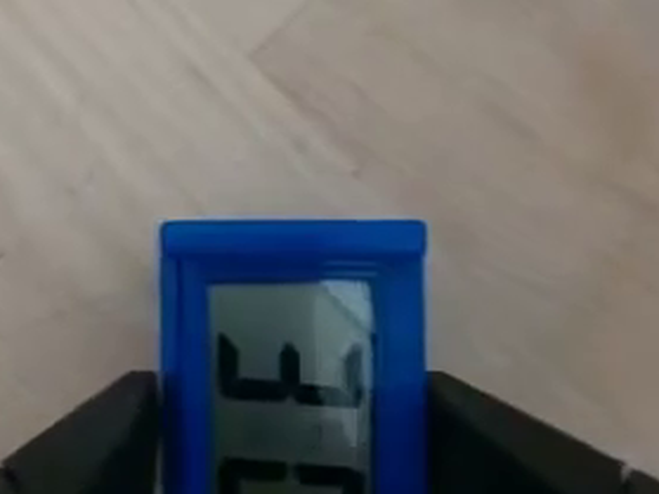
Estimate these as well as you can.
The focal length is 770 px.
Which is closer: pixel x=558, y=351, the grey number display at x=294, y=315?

The grey number display at x=294, y=315.

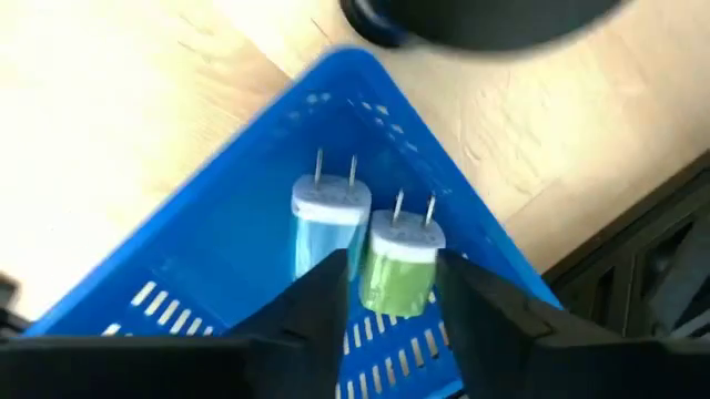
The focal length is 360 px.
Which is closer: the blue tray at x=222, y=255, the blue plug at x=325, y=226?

The blue plug.

